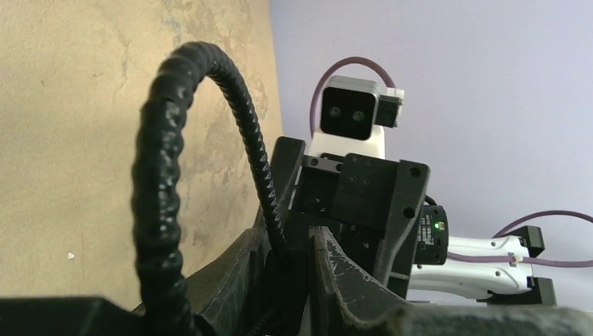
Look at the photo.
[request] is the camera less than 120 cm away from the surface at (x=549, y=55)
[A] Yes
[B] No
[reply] A
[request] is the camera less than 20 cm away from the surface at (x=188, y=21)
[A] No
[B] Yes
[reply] A
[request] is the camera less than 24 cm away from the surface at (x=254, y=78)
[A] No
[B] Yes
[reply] A
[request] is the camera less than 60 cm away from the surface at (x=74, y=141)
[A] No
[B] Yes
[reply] B
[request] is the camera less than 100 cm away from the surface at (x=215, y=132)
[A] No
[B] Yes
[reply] B
